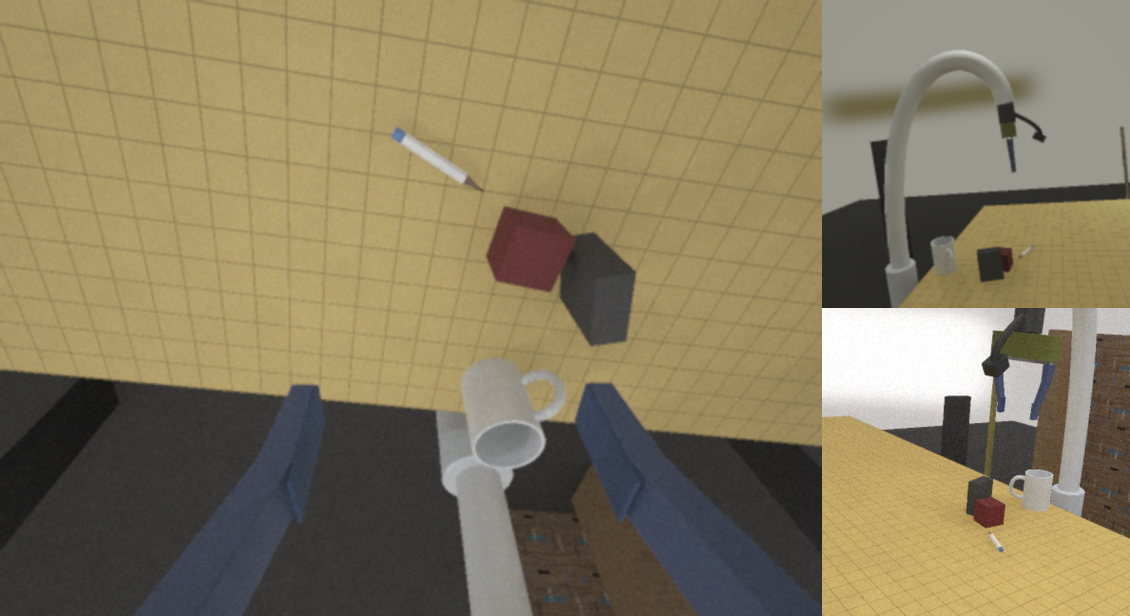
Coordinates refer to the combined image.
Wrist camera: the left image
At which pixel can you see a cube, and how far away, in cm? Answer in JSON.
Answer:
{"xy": [529, 249], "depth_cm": 32.2}

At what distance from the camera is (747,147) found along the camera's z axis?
331mm

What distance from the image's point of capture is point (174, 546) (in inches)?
85.90

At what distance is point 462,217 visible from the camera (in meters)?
0.358

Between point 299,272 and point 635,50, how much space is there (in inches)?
12.57

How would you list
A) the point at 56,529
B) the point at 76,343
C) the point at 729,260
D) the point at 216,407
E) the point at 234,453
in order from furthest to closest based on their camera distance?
the point at 56,529
the point at 234,453
the point at 216,407
the point at 76,343
the point at 729,260

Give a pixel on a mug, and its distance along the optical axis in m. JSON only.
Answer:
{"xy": [506, 402], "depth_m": 0.387}

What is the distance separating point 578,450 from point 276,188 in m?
1.857

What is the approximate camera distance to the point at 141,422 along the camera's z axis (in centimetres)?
168.5

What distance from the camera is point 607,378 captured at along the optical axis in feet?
1.511

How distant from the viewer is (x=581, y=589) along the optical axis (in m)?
1.773

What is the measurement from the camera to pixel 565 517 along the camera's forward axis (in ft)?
6.737

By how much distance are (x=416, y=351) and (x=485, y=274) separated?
11.1 centimetres

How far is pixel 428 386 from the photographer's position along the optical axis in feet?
1.522

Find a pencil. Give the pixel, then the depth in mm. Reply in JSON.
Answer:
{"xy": [434, 158], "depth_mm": 323}

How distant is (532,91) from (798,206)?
263 millimetres

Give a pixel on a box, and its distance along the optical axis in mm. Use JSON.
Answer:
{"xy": [598, 290], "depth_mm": 307}

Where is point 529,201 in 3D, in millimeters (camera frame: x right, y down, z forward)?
(101, -92, 352)

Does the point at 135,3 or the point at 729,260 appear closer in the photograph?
the point at 135,3

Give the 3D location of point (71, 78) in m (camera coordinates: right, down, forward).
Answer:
(-0.247, -0.167, 0.298)

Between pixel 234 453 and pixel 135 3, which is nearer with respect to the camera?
pixel 135 3
